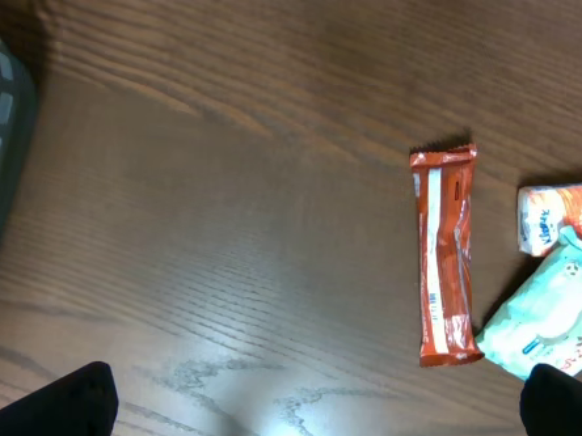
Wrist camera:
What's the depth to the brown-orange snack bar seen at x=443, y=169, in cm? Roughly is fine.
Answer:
34 cm
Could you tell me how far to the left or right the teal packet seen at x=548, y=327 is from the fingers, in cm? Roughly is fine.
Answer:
right 18 cm
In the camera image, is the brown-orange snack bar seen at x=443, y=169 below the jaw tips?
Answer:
no
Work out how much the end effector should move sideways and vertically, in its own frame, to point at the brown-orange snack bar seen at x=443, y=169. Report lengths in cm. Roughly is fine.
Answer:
right 10 cm, down 3 cm
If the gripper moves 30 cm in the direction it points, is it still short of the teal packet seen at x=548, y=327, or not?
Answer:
no
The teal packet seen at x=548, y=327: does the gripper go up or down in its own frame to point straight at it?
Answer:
down
